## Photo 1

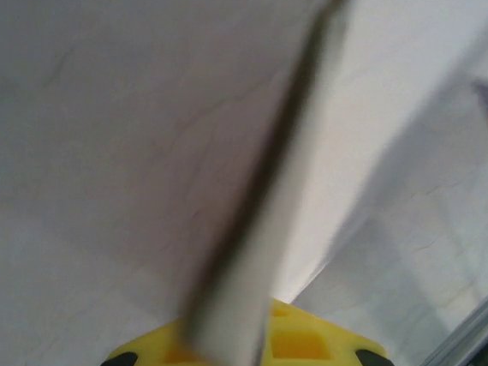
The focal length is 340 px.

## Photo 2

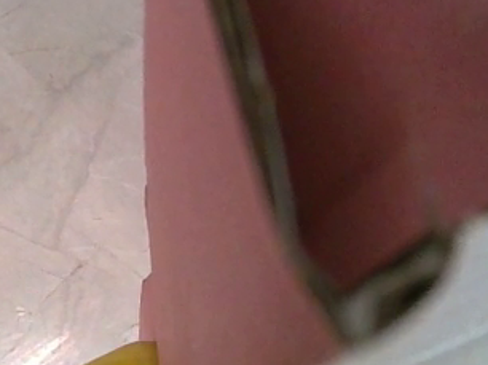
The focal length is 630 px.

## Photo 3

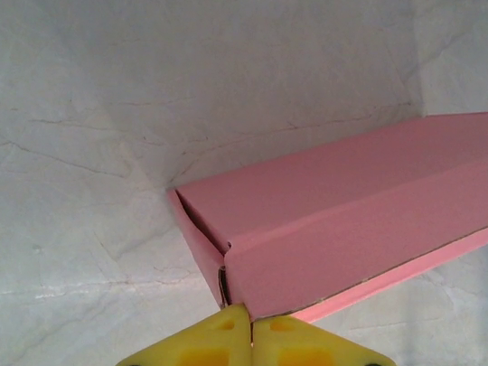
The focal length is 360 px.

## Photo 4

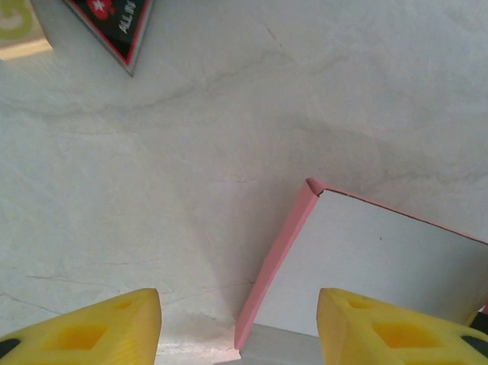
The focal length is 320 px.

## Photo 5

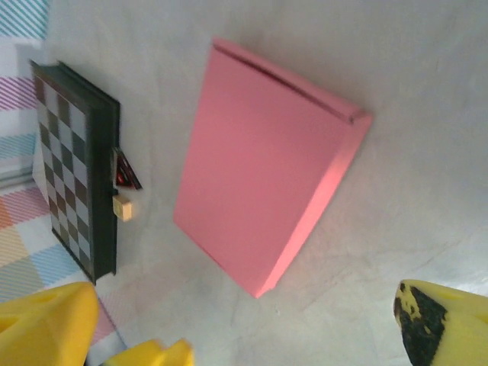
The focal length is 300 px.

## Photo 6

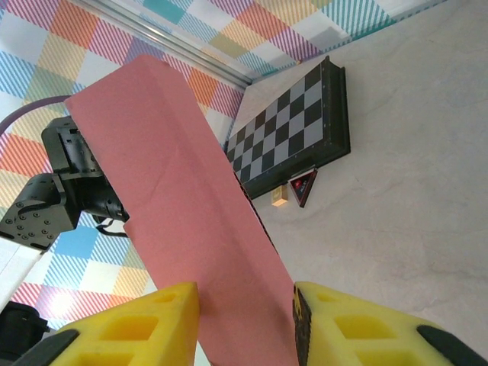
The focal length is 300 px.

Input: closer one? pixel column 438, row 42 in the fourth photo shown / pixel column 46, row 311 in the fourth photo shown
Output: pixel column 46, row 311 in the fourth photo shown
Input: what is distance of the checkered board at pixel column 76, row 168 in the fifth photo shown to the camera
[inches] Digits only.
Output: 17.8
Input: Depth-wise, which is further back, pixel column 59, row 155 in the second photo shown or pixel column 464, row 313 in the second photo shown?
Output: pixel column 59, row 155 in the second photo shown
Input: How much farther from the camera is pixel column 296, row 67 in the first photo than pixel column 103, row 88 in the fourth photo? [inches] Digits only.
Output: 6.7
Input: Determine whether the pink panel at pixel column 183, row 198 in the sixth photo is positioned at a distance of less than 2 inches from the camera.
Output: no
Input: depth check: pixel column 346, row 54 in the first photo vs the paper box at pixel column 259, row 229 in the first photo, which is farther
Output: pixel column 346, row 54 in the first photo
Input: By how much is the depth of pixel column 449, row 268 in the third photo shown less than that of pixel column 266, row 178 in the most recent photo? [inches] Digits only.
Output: 10.0
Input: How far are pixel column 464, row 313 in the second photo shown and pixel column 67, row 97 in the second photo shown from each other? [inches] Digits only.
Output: 7.2
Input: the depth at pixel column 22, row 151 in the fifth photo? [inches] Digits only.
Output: 28.1
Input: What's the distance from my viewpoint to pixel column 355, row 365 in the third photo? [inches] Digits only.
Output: 2.4
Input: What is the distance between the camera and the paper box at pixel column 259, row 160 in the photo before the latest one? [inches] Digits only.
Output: 9.2
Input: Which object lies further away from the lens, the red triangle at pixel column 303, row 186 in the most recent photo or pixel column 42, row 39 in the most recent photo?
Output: pixel column 42, row 39 in the most recent photo
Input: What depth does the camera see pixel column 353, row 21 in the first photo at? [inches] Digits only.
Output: 16.7
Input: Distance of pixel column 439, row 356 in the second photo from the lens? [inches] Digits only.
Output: 7.4
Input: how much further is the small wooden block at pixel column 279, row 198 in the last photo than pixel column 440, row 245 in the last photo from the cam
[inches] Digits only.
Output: 9.6
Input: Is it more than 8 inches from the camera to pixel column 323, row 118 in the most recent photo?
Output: yes
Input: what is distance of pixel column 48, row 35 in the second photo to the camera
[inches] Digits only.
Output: 10.4
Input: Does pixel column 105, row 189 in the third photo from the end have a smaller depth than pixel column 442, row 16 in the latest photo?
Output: yes
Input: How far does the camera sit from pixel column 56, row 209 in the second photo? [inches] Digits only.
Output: 10.8
